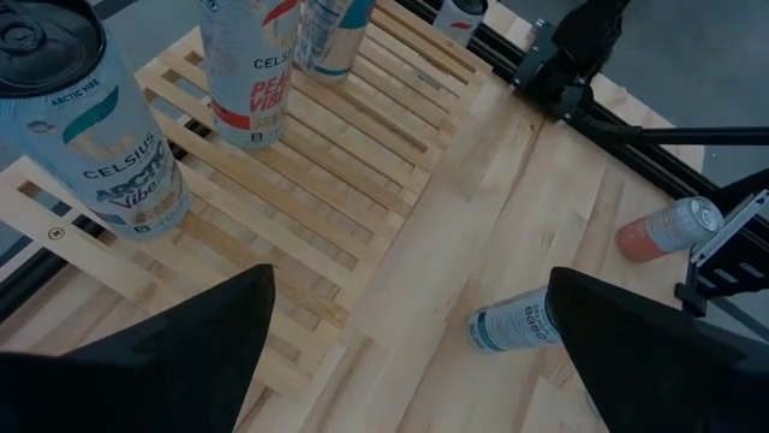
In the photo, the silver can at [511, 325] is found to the right of the gripper.
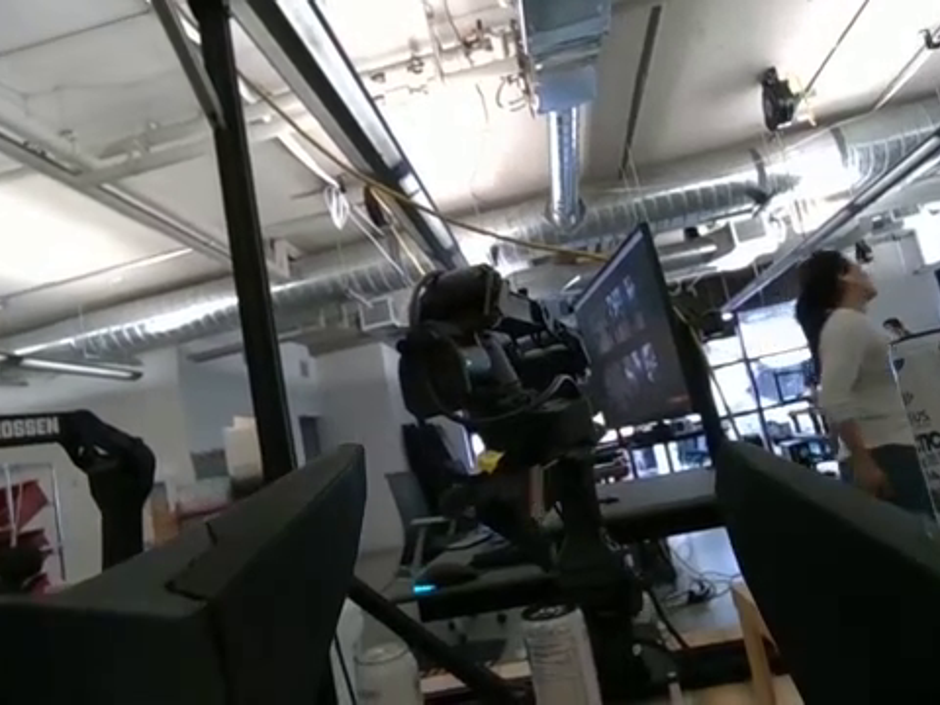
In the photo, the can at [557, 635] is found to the right of the gripper.
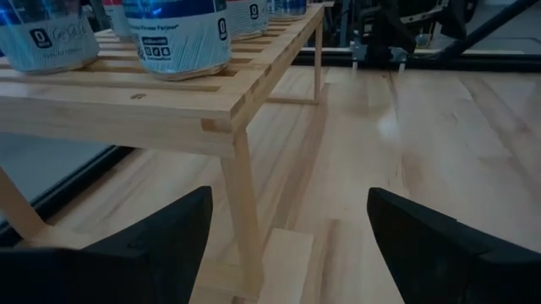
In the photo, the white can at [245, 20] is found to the left of the gripper.
